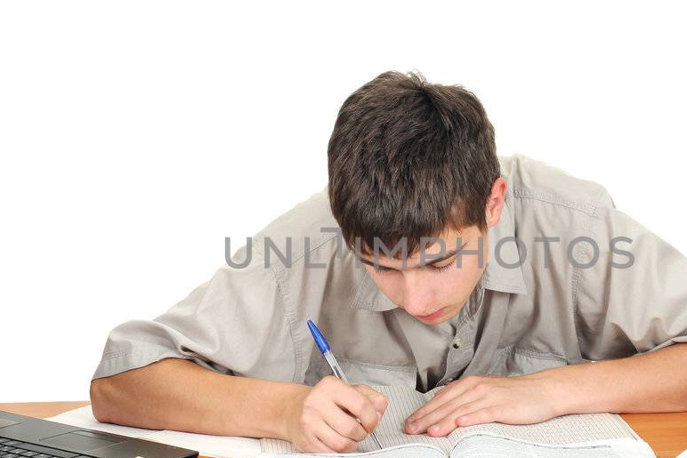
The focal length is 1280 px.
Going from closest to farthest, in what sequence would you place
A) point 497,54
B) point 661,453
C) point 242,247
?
point 661,453 < point 242,247 < point 497,54

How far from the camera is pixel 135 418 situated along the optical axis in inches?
72.9

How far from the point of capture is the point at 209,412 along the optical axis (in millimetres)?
1807

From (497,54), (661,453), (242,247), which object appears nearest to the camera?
(661,453)

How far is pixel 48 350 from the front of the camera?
3620 mm

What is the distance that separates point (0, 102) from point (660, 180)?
1.80 m

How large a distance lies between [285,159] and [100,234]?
0.56 metres

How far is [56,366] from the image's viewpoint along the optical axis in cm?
362

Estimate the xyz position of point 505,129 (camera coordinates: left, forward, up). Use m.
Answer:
(-0.43, 3.43, 0.27)

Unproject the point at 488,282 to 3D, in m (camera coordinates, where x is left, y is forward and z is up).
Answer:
(-0.24, 2.08, -0.09)

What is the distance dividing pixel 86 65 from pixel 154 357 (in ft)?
5.74

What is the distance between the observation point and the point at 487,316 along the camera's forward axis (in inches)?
83.7

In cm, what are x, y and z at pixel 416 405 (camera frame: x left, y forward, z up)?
(-11, 191, -26)

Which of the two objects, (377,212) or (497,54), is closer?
(377,212)

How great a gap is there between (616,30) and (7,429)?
2180mm

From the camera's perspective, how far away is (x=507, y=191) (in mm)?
2094

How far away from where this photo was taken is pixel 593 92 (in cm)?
343

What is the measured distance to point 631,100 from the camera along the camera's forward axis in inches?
136

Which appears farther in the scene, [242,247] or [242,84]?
[242,84]

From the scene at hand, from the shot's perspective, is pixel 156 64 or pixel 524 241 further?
pixel 156 64

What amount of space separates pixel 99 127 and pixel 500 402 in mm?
2038

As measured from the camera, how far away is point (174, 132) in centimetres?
351

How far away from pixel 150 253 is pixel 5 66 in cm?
63
